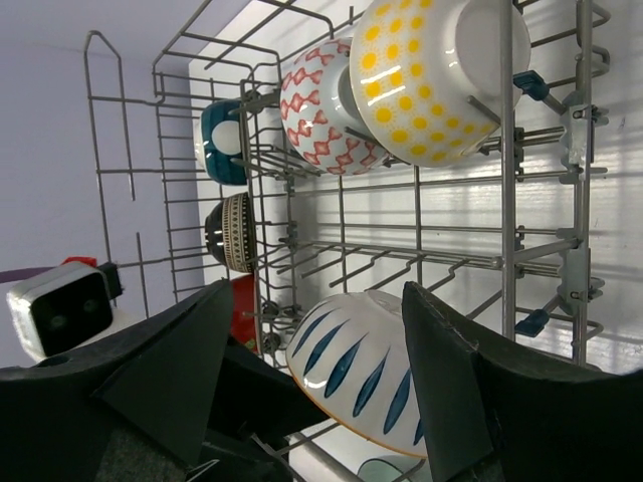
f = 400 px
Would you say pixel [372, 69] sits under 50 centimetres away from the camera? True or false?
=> True
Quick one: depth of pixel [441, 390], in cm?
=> 9.4 centimetres
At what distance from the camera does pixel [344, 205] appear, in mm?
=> 473 millimetres
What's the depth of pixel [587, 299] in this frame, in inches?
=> 8.5 inches
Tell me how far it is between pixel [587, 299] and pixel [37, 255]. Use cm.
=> 90.9 centimetres
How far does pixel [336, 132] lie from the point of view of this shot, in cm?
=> 30.7 centimetres
